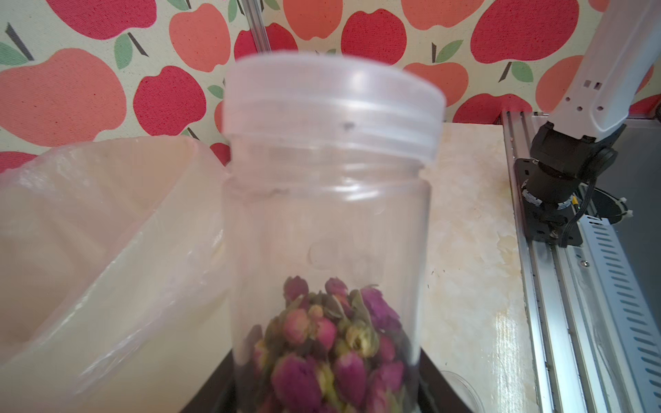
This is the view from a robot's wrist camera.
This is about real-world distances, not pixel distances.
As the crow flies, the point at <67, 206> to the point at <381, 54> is 28.3in.
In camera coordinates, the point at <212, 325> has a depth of 6.6in.
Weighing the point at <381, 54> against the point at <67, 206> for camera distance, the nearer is the point at <67, 206>.
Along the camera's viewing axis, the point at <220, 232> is 8.2in out.
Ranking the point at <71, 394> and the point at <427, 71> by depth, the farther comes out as the point at <427, 71>.
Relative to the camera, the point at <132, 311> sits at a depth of 5.3in.
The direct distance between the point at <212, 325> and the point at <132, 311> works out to 2.0in.
